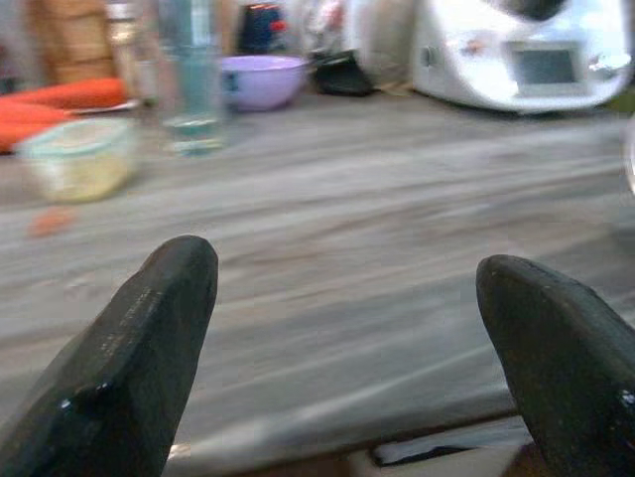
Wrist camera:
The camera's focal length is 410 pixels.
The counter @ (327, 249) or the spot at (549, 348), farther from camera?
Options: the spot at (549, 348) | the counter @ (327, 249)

the counter @ (327, 249)

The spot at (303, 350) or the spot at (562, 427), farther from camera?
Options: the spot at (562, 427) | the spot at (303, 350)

the spot at (303, 350)

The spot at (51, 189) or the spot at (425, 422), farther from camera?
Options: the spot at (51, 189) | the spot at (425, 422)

the spot at (51, 189)

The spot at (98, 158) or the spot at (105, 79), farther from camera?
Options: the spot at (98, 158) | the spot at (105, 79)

the spot at (105, 79)

